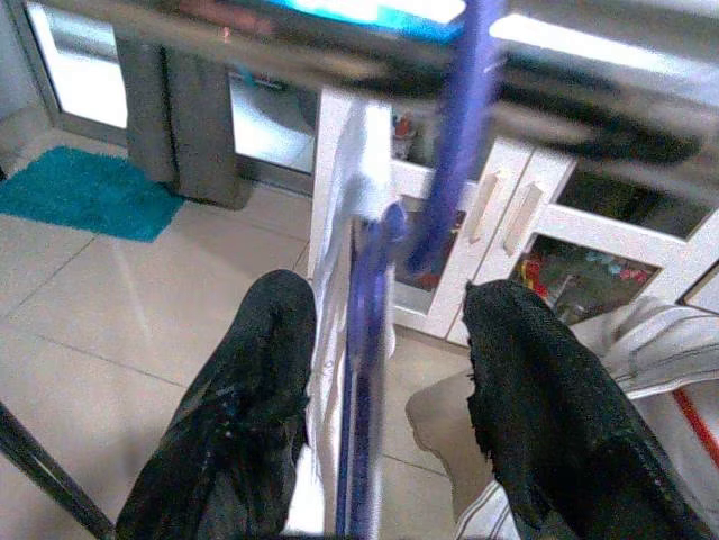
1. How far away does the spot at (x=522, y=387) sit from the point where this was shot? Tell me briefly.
It's 0.071 metres away.
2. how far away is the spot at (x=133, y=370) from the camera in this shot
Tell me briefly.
It's roughly 0.950 metres from the lens.
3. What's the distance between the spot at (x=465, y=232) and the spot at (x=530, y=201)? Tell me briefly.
roughly 0.128 metres
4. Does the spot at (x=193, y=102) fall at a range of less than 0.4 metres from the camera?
No
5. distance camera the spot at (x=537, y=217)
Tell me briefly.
About 0.788 metres.
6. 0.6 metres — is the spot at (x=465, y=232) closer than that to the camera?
No
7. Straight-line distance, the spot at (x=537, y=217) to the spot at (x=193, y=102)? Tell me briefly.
Estimated: 0.801 metres.
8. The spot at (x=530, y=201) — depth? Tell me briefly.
Looks like 0.764 metres.
